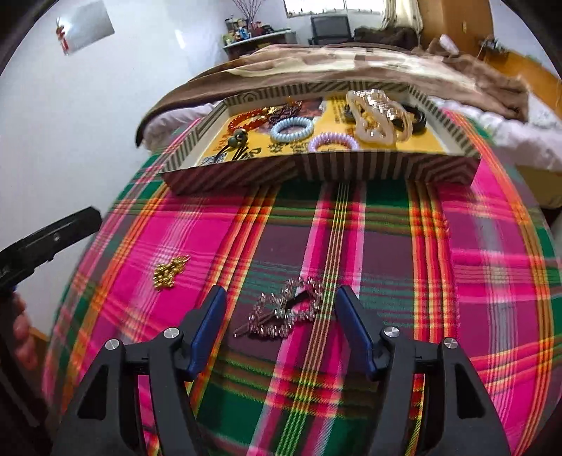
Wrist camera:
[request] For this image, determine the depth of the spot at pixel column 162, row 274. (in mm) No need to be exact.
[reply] 159
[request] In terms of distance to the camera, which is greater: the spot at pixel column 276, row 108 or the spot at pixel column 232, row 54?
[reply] spot at pixel column 232, row 54
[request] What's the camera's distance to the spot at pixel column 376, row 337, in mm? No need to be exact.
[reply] 71
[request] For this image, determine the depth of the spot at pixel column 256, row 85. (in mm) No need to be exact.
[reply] 587
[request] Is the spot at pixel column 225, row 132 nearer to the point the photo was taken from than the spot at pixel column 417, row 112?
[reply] no
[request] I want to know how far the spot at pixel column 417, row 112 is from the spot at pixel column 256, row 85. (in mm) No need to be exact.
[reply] 564
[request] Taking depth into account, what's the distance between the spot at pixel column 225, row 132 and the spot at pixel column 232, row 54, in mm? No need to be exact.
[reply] 2466
